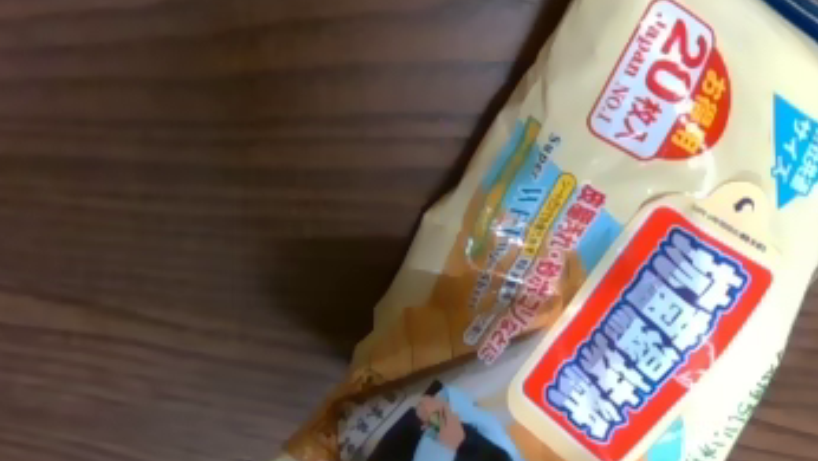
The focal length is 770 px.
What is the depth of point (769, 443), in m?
0.293
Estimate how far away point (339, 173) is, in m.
0.241
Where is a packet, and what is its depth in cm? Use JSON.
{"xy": [712, 128], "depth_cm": 20.5}
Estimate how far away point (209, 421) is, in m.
0.266
